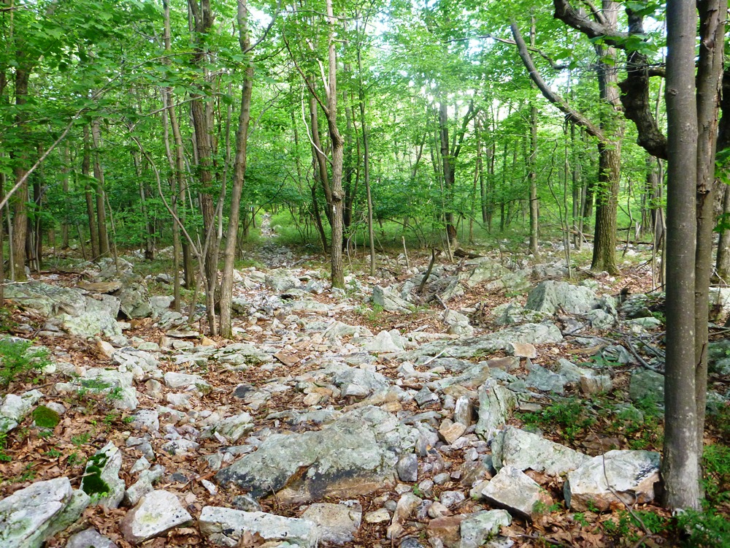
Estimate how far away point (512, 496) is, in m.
3.05
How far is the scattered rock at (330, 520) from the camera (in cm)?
289.1
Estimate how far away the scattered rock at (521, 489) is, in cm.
312.7
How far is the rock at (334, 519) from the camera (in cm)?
289.1
